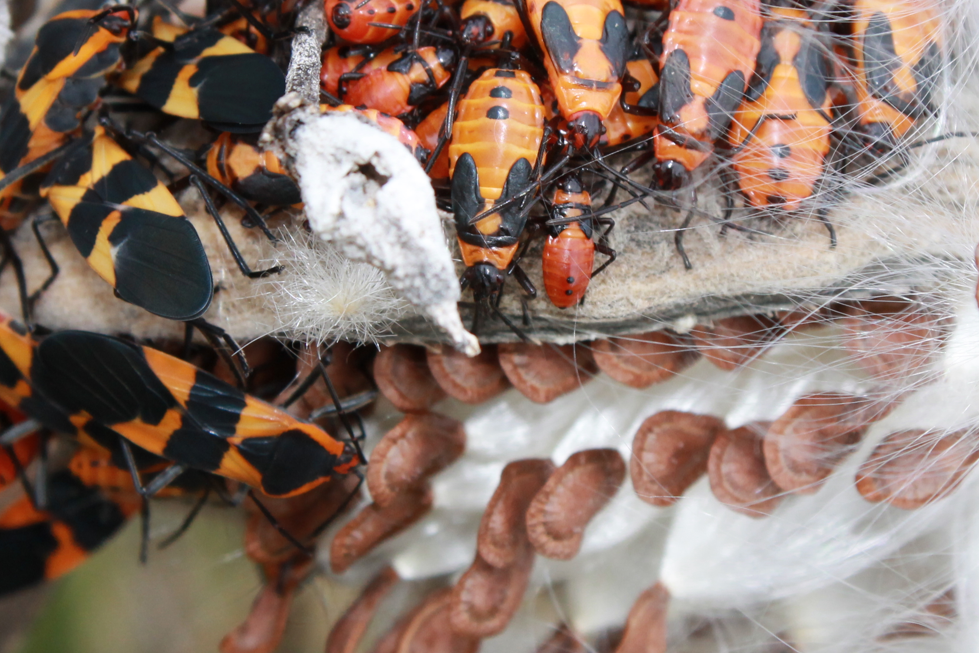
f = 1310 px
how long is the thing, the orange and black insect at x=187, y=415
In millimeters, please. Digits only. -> 15
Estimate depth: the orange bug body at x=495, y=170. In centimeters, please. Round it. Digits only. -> 5
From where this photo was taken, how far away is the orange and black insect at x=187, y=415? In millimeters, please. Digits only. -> 57
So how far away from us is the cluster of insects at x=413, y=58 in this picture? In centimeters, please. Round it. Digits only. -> 6
